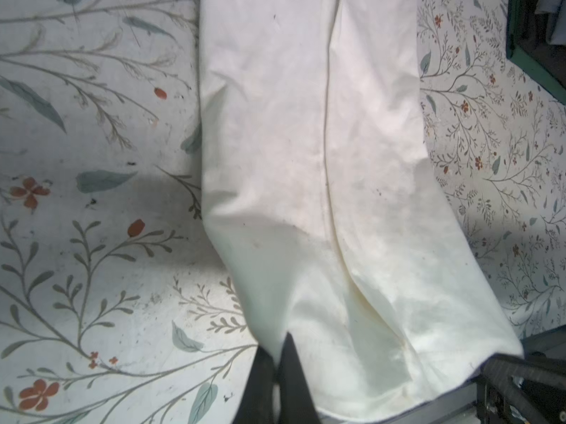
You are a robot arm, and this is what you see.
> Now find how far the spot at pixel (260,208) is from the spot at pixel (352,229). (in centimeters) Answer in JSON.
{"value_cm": 8.2}
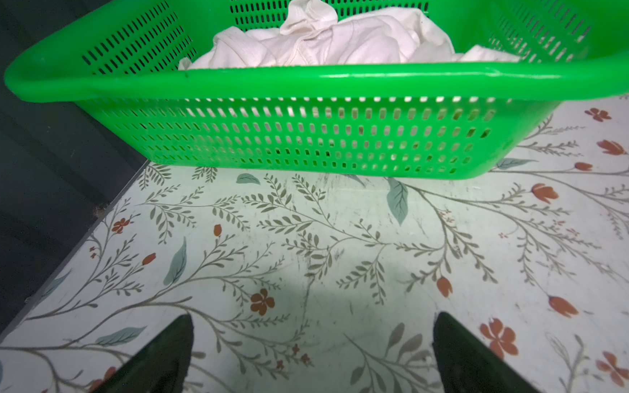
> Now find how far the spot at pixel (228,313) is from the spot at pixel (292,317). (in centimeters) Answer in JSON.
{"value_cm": 3.9}
